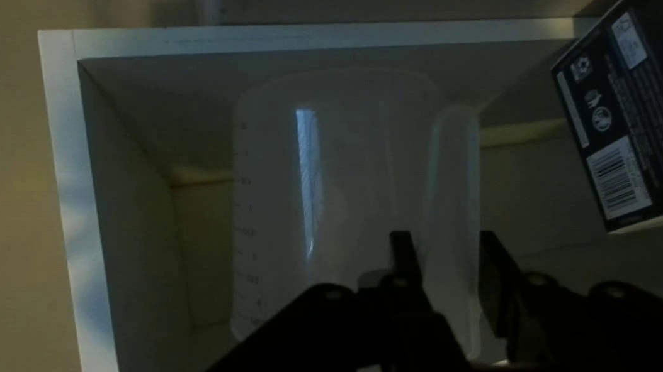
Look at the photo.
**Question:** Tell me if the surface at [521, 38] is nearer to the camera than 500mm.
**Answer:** Yes.

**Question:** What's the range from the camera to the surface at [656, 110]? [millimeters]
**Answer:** 217

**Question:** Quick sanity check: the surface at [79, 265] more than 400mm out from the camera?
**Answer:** No.

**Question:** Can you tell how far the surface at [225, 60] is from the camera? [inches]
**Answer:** 8.8

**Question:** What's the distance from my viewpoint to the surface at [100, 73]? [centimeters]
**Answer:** 21.9

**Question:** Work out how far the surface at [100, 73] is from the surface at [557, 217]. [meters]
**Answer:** 0.630

